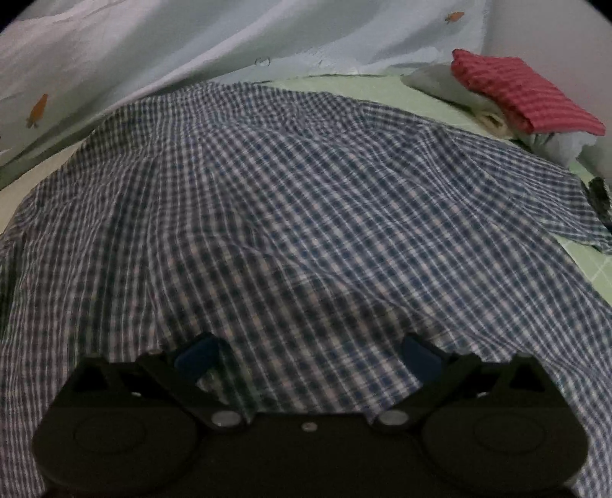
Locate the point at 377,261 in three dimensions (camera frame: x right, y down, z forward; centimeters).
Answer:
(4.5, -0.4, 19.6)

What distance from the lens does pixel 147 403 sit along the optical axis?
0.182 ft

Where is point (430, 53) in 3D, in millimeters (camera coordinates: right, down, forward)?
(261, -470, 465)

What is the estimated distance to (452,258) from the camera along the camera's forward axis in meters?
0.195

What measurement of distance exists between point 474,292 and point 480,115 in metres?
0.360

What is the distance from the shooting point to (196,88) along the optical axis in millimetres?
353

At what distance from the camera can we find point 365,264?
7.65 inches

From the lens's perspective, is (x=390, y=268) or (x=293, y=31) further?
(x=293, y=31)

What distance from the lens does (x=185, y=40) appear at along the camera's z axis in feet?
0.956

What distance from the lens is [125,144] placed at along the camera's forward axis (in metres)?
0.286

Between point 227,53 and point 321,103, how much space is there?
18.2 cm

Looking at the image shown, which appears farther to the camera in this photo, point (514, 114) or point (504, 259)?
point (514, 114)

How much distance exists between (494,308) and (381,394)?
10.5cm

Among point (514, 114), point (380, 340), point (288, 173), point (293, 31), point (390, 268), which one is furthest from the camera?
point (293, 31)

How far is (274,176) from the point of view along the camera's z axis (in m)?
0.233

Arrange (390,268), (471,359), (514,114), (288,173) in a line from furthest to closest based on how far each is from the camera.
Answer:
(514,114), (288,173), (390,268), (471,359)

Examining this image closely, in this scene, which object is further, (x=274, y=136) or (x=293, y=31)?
(x=293, y=31)

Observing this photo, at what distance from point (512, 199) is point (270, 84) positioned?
0.408m

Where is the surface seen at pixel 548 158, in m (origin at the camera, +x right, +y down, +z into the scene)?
(0.348, -0.159, 0.292)

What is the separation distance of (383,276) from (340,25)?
18.42 inches

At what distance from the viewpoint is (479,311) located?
6.85 inches

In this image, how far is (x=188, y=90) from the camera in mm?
350
